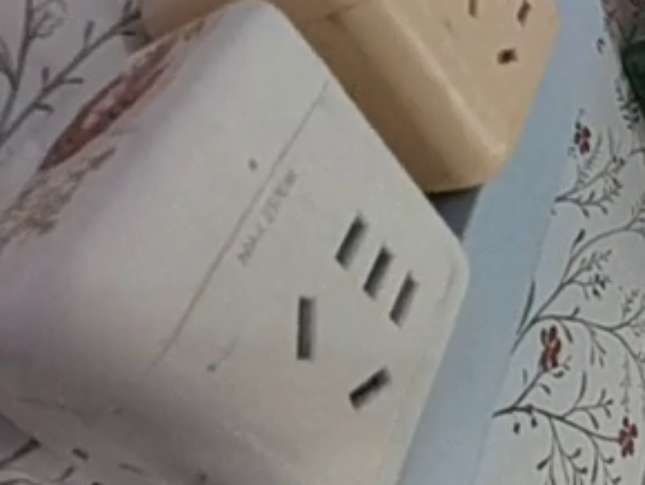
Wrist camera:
Say the depth of the point at (437, 254). No need to be exact. Use a full sentence. In camera coordinates, the point at (437, 254) has a depth of 11 cm.
Say the depth of the point at (279, 199). No need to be exact. Use a full sentence. In camera coordinates, the point at (279, 199) has a depth of 9 cm.
Say the depth of the point at (637, 159). No need to be exact. Use a full sentence. In camera coordinates, the point at (637, 159) has a depth of 32 cm.
Say the depth of the point at (341, 219). No need to be exact. Use a full sentence. In camera coordinates, the point at (341, 219) has a depth of 10 cm.
Say the depth of the point at (272, 274). No need to be exact. Use a full sentence. In camera coordinates, the point at (272, 274) has a depth of 9 cm.
Say the depth of the point at (490, 454). No need to be exact. Use a full sentence. In camera coordinates, the point at (490, 454) has a depth of 21 cm.
Any idea how far the point at (437, 254) is from the point at (272, 274)? No need to be exact. Use a full sentence. A string stretched from the point at (437, 254) to the point at (272, 274) would measure 3 cm.
